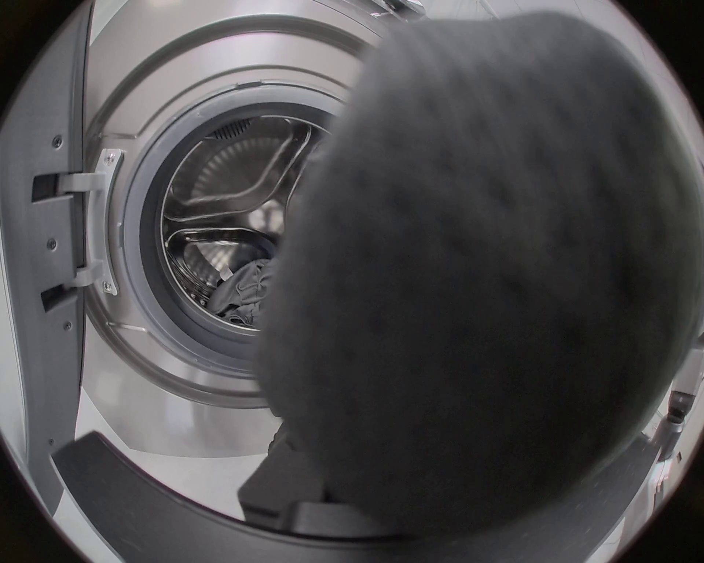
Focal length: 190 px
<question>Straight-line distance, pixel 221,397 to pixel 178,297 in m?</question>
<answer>0.148 m</answer>
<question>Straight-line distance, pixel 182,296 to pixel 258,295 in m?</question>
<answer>0.123 m</answer>
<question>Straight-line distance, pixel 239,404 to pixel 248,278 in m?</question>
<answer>0.202 m</answer>
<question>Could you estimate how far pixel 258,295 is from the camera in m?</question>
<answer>0.301 m</answer>
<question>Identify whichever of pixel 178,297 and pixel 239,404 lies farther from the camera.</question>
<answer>pixel 239,404</answer>
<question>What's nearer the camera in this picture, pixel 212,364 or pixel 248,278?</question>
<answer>pixel 212,364</answer>
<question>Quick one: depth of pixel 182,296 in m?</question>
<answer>0.195 m</answer>
